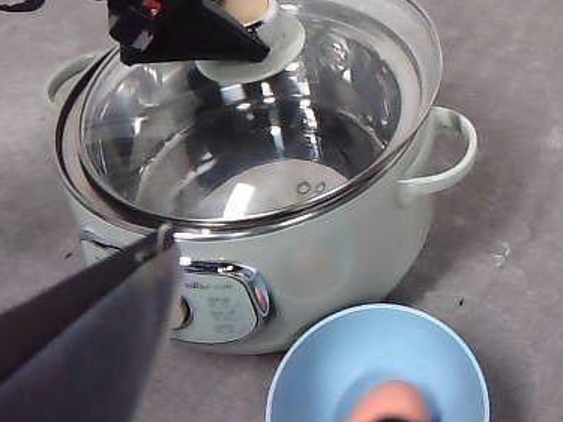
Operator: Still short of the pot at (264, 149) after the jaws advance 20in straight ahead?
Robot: No
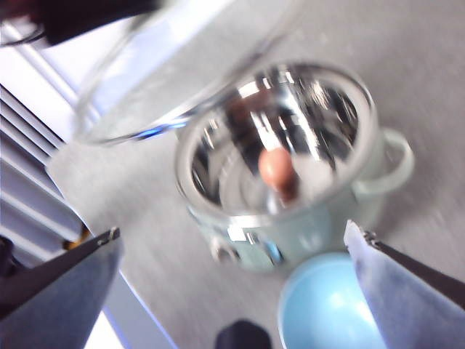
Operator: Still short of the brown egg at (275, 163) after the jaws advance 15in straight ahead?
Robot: No
